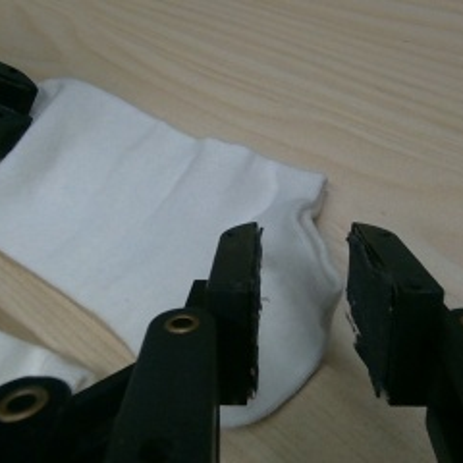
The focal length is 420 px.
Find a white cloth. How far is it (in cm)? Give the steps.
Position in the image: (112, 197)
Endpoints: (95, 310), (223, 144)
Size in pixels = √((223 - 95)² + (310 - 144)²) = 210 px
Real size ≈ 8.0 cm
Distance = focal length · real size / size in pixels = 420 · 8.0 / 210 = 16.0 cm
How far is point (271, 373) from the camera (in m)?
0.117
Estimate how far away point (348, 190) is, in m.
0.161
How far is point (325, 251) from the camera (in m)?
0.139
